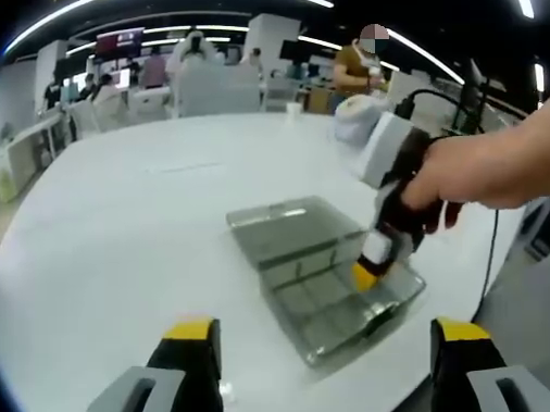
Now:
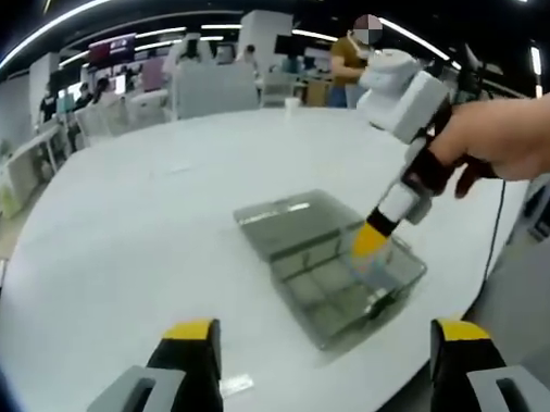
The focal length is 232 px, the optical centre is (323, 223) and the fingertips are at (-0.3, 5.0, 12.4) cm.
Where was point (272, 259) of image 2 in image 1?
[263, 267]
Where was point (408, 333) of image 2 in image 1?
[405, 349]
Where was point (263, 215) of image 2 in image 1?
[256, 220]
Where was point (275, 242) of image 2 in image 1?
[267, 250]
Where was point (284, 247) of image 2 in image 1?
[276, 255]
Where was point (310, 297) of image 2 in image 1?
[302, 309]
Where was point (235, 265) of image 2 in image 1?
[225, 271]
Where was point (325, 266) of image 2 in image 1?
[319, 278]
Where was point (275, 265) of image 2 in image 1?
[266, 274]
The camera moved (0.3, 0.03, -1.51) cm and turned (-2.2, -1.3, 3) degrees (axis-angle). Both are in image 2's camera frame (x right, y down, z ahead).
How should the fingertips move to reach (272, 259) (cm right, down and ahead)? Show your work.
Same point in image 1: (263, 267)
Lens distortion: small
With the camera's turn undone = (263, 267) rotated by (2.2, 1.3, -3) degrees = (271, 261)
Parallax in y = 261 - 259 = 2 px, too small to triangulate
Depth by eye ≈ 26.2 cm
Right of the camera ≈ -5.9 cm
Down from the camera ≈ 4.2 cm
Offset = (right, down, depth) - fingertips = (-5.9, 4.2, 26.2) - (-0.3, 5.0, 12.4) = (-5.6, -0.8, 13.8) cm
Would the fingertips close on that exact spot? no
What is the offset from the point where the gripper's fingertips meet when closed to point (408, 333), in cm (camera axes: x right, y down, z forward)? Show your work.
Same point in image 1: (405, 349)
Lens distortion: too large to triangulate
Depth by eye ≈ 24.3 cm
Right of the camera ≈ 10.2 cm
Down from the camera ≈ 13.2 cm
Offset = (right, down, depth) - fingertips = (10.2, 13.2, 24.3) - (-0.3, 5.0, 12.4) = (10.5, 8.2, 11.9) cm
Would the fingertips close on that exact spot? no
